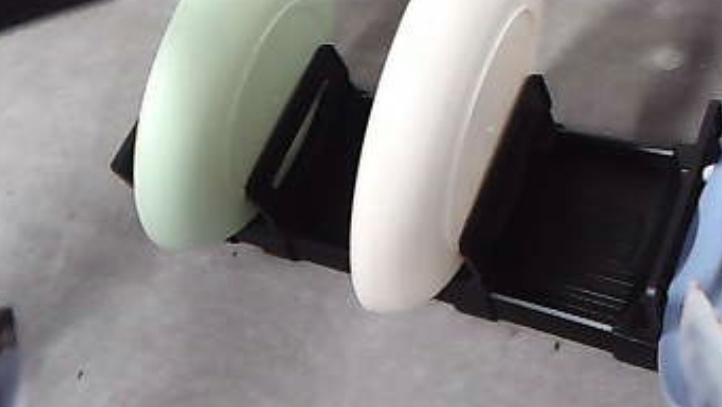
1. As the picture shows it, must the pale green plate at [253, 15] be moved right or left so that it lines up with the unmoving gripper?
right
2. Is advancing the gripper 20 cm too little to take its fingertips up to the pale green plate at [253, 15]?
yes
